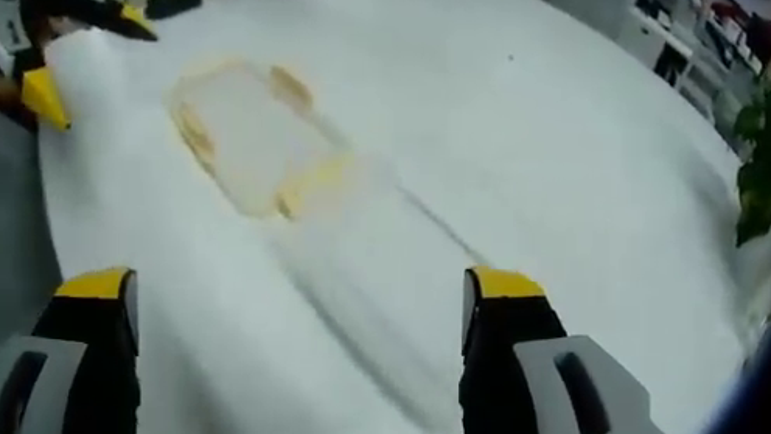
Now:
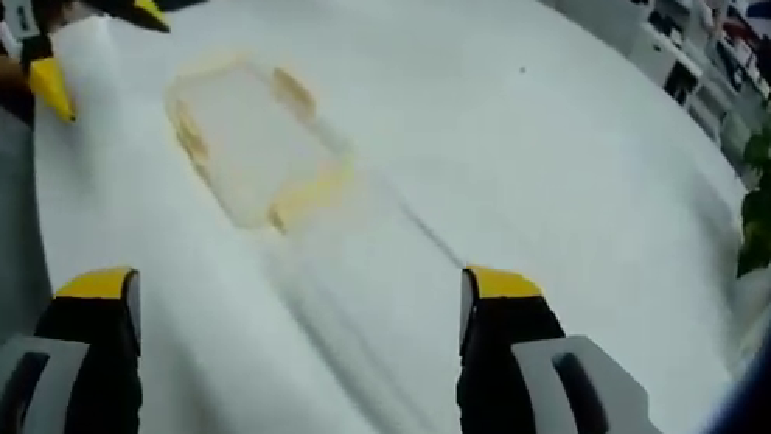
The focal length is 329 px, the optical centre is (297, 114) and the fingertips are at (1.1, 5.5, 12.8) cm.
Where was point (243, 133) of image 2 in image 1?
[245, 128]
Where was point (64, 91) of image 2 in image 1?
[58, 100]
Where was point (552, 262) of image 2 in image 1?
[550, 240]
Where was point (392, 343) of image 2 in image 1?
[401, 318]
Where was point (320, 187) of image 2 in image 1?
[323, 176]
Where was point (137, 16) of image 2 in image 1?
[125, 27]
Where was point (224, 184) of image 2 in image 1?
[230, 177]
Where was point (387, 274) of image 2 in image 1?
[393, 254]
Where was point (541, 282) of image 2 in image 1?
[542, 279]
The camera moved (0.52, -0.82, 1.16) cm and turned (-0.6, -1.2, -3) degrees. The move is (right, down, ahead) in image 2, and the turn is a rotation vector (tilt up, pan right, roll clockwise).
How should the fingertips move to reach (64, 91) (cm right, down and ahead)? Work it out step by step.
Same point in image 1: (58, 100)
Lens distortion: too large to triangulate
Estimated depth ≈ 19.0 cm
Right of the camera ≈ -16.5 cm
Down from the camera ≈ -1.7 cm
Offset = (right, down, depth) - fingertips = (-16.5, -1.7, 19.0) - (1.1, 5.5, 12.8) = (-17.6, -7.2, 6.2) cm
Between the fingers? no
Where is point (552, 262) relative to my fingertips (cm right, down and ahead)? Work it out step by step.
Same point in image 1: (550, 240)
Lens distortion: too large to triangulate
Estimated depth ≈ 18.1 cm
Right of the camera ≈ 20.1 cm
Down from the camera ≈ 11.6 cm
Offset = (right, down, depth) - fingertips = (20.1, 11.6, 18.1) - (1.1, 5.5, 12.8) = (19.0, 6.1, 5.3) cm
Between the fingers? no
